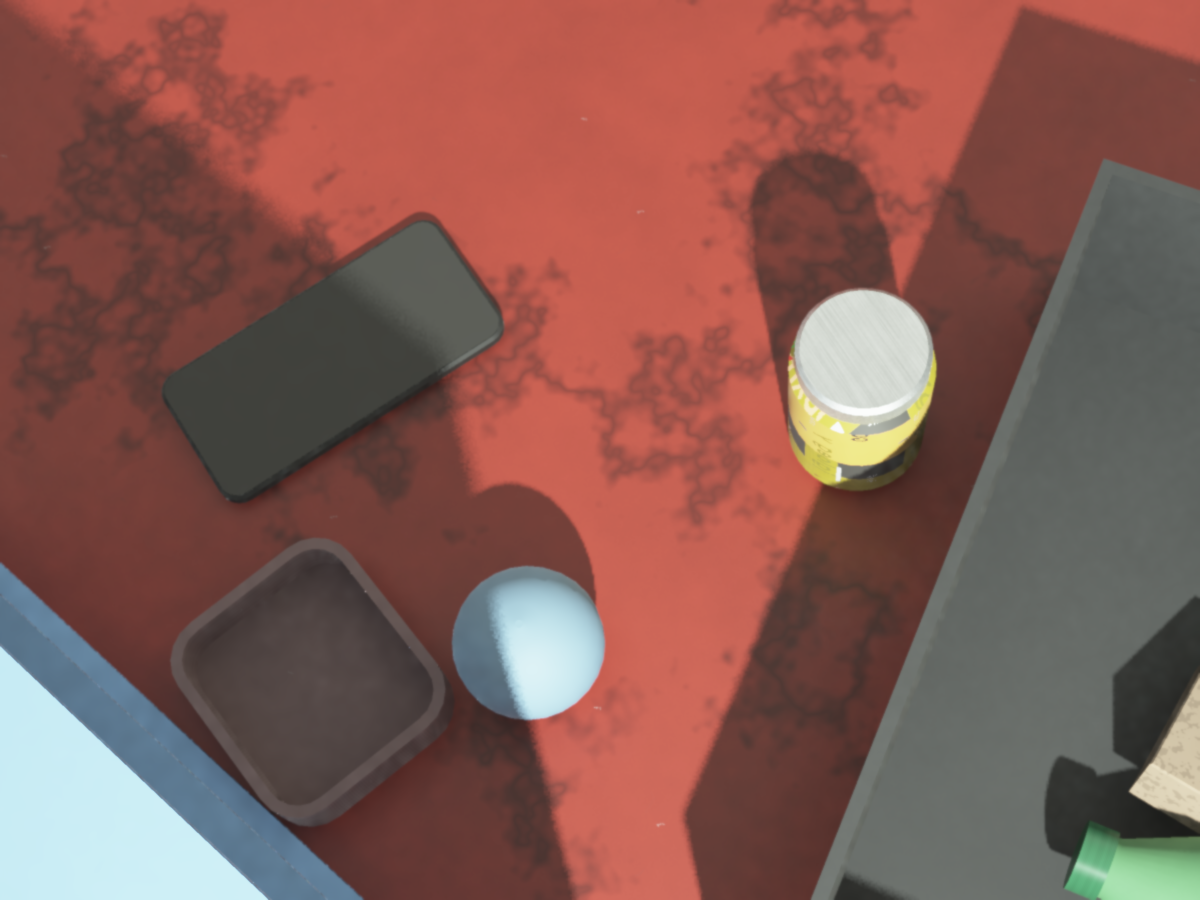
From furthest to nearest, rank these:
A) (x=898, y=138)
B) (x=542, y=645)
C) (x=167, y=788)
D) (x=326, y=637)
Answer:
(x=898, y=138)
(x=326, y=637)
(x=542, y=645)
(x=167, y=788)

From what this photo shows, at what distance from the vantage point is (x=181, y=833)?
544 millimetres

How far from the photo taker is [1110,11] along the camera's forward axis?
0.968 m

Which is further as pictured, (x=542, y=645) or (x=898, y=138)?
(x=898, y=138)

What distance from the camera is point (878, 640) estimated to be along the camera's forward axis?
875 mm

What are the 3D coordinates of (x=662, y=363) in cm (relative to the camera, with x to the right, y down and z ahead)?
(3.0, -4.1, 92.8)

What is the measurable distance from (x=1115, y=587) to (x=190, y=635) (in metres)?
0.414

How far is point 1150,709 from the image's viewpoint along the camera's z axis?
2.792 feet

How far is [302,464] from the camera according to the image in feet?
3.025

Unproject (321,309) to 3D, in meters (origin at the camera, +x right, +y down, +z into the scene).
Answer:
(-0.135, -0.068, 0.944)

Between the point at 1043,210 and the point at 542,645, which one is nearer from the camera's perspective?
the point at 542,645

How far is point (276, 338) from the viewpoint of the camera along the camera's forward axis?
0.941 meters

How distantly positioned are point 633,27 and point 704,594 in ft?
0.980

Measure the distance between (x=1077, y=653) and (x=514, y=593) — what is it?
0.823 feet

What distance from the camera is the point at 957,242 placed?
3.067 feet

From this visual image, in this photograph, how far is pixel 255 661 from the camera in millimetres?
894

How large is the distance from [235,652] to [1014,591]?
355 millimetres

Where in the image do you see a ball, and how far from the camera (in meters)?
(528,642), 0.821 meters

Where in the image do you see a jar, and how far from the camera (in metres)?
(860, 388), 0.808 metres
